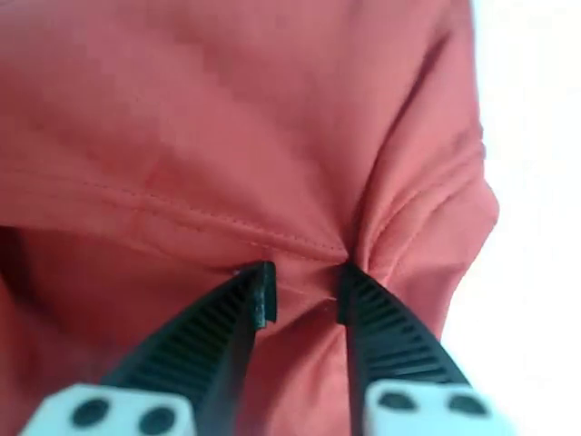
[request] What is the depth separation between the spot at pixel 392,76 and the spot at pixel 510,359, the farther of the two?
A. 3 centimeters
B. 10 centimeters
C. 1 centimeter
D. 5 centimeters
[reply] A
[request] What's the depth to the spot at pixel 138,154?
A. 12 centimeters
B. 3 centimeters
C. 6 centimeters
[reply] A
[request] Depth reading at the spot at pixel 393,143?
A. 21 centimeters
B. 11 centimeters
[reply] B
